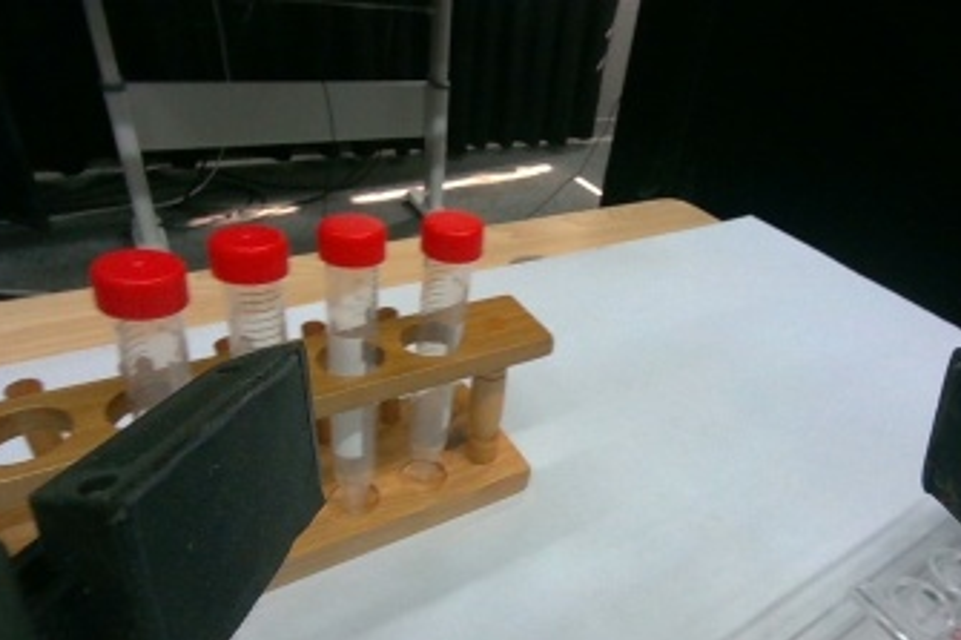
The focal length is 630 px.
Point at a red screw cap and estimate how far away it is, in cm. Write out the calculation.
Pixel: (354, 233)
Opposite edges: (319, 241), (385, 241)
Size in the image = 385 - 319 = 66 px
Physical size ≈ 2.0 cm
Distance from the camera = focal length × physical size / size in the image = 630 × 2.0 / 66 = 19.1 cm
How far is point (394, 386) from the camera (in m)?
0.213
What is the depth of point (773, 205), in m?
1.338
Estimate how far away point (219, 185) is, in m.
1.852
